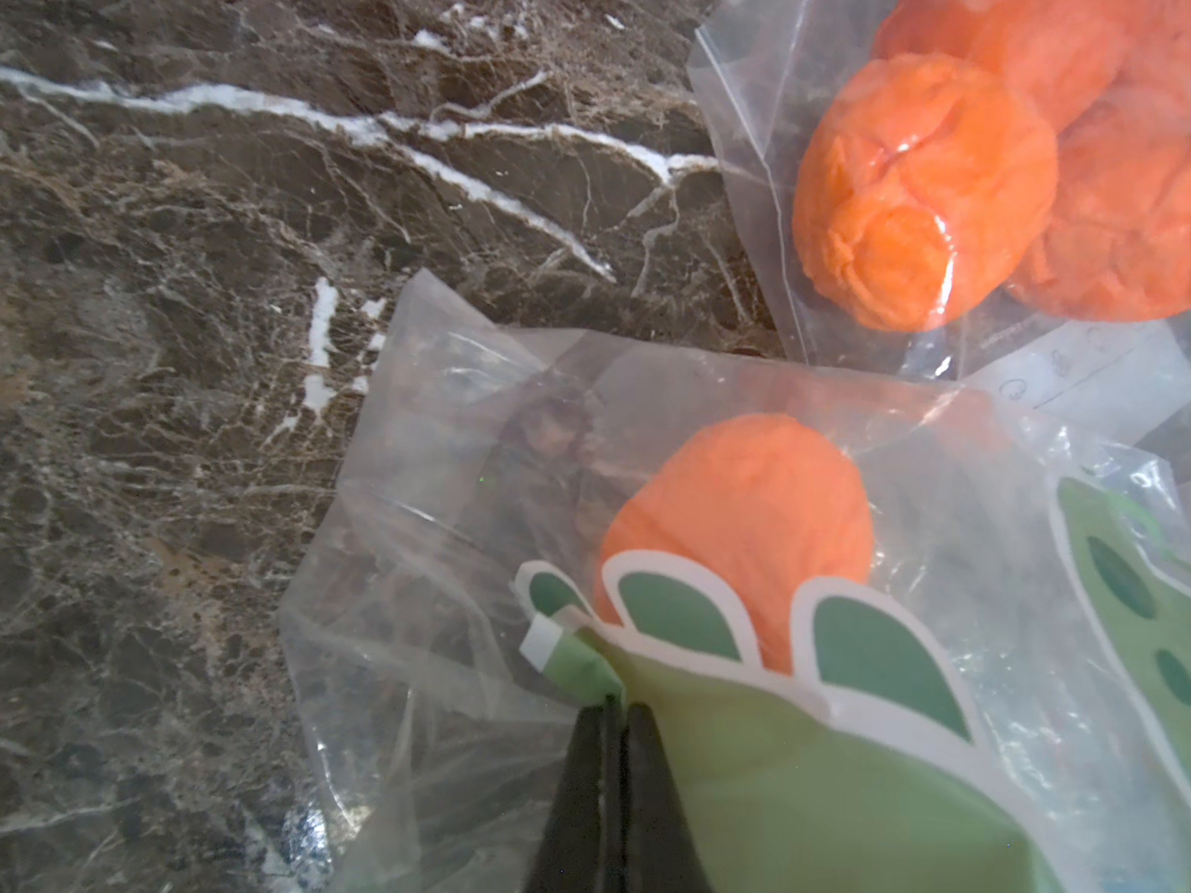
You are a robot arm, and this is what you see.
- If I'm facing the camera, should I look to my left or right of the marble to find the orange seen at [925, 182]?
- left
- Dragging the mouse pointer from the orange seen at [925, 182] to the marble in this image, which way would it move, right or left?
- left
